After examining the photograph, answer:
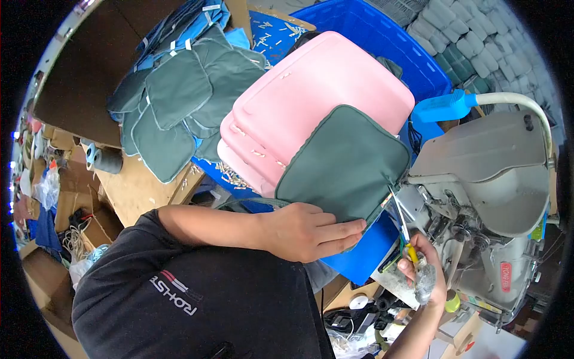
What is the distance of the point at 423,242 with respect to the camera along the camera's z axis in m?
0.247

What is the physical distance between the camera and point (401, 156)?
26.7 cm

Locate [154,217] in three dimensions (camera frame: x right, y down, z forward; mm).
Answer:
(-239, 52, 250)

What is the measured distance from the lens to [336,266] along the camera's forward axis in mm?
426

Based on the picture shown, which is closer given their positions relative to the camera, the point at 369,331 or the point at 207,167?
the point at 207,167

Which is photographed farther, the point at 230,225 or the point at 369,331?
the point at 369,331

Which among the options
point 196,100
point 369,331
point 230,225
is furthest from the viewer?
point 369,331

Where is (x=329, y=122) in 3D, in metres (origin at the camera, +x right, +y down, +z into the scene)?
(0.061, -0.106, 0.285)

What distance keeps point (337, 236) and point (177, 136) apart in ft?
1.407

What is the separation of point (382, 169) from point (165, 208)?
0.374 m

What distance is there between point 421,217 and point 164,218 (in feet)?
1.500

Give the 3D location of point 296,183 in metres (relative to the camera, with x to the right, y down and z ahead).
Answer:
(0.007, -0.006, 0.286)

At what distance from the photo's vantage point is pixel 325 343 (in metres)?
0.243

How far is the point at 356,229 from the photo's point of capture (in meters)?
0.234

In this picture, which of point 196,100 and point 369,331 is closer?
point 196,100

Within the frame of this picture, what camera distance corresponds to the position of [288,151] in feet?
1.020

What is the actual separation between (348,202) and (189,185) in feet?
1.352

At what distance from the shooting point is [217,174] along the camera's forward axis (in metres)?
0.421

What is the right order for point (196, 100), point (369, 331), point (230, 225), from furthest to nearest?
1. point (369, 331)
2. point (196, 100)
3. point (230, 225)

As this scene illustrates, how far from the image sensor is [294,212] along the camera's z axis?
224 mm

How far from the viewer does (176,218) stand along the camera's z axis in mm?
258

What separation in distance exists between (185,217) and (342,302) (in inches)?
29.42

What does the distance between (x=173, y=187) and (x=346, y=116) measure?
17.97 inches
